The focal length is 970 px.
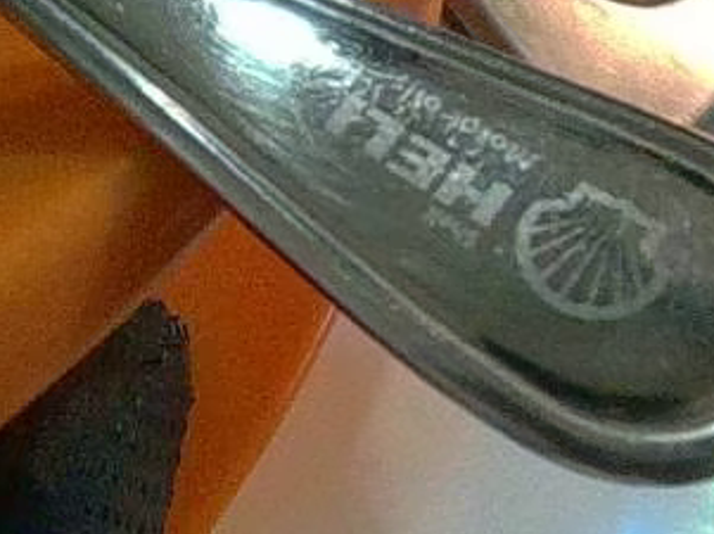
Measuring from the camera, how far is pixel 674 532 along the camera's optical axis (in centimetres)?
15.2

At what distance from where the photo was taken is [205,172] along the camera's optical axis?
0.067m

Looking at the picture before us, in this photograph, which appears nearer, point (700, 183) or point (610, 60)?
point (700, 183)

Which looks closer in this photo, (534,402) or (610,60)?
(534,402)

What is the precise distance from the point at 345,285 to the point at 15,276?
0.022m

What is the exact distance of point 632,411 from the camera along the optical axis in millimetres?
65

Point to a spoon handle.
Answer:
[582,295]

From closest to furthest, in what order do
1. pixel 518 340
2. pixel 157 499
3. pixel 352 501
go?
pixel 518 340 < pixel 157 499 < pixel 352 501

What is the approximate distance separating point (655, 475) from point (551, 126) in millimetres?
26

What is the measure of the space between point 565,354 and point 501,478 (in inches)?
3.29

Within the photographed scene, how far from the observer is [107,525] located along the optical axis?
0.251ft

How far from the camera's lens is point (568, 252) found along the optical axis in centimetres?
6.6

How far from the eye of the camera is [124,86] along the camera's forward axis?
0.222 ft

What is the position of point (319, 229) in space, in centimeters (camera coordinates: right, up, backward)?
(-0.3, 0.3, -6.6)

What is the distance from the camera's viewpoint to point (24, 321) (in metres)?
0.066

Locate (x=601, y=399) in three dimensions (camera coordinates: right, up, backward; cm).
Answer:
(1.7, -0.9, -6.5)

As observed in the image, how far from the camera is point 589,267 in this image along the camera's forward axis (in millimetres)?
66

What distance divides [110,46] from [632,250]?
3.9cm
